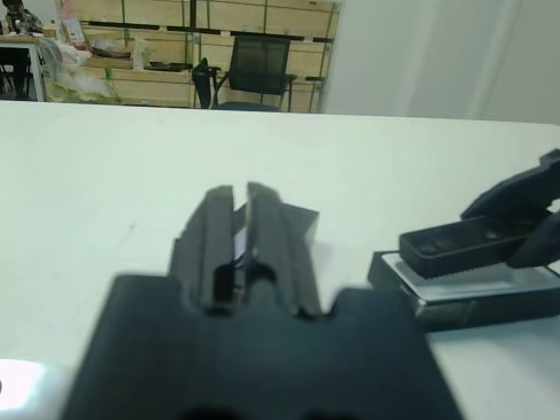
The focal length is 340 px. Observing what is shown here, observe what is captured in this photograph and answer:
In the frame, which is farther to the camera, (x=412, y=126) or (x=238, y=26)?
(x=238, y=26)

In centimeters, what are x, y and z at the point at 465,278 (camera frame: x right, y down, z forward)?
(10.9, 4.1, 21.6)

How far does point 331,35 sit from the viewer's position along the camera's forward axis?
101.04 inches

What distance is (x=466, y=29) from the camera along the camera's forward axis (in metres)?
2.352

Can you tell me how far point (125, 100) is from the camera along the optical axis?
2.491 meters

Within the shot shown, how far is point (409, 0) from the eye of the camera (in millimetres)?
2319

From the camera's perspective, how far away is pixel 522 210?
0.224 meters

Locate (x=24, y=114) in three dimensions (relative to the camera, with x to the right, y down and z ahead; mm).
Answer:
(-425, -161, 521)

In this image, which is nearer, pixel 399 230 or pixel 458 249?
pixel 458 249

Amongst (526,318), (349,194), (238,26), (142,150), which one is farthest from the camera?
(238,26)

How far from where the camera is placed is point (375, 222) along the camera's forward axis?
0.312m

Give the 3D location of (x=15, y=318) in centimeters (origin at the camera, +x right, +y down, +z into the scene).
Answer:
(-13.9, 5.7, 16.1)

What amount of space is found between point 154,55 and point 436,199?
2.604 m

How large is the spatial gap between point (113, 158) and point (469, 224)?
0.357 meters

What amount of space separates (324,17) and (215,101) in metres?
0.972

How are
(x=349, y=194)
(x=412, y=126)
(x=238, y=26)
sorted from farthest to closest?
1. (x=238, y=26)
2. (x=412, y=126)
3. (x=349, y=194)

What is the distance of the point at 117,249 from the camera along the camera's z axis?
226mm

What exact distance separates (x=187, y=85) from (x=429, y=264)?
265.5cm

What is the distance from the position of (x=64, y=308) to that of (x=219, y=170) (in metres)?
0.240

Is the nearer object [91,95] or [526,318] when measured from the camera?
[526,318]

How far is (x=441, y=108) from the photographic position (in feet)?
8.450

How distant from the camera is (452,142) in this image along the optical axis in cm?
60.6

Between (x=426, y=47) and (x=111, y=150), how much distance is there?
2.541 meters
